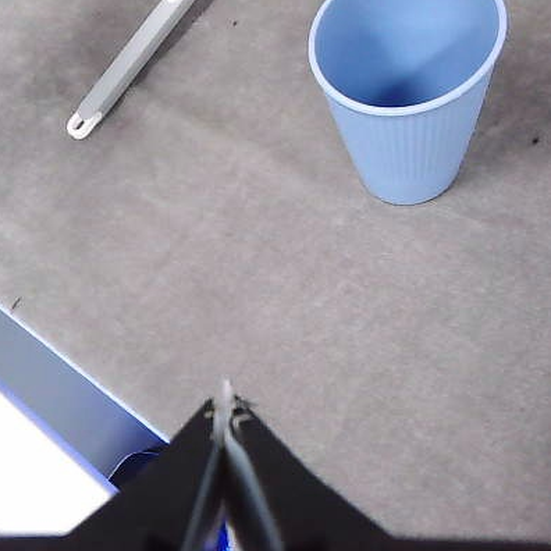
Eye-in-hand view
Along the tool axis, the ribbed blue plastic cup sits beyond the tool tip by 22 centimetres.
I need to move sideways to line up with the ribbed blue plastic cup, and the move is 9 centimetres to the right.
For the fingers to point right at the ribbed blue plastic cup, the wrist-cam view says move up.
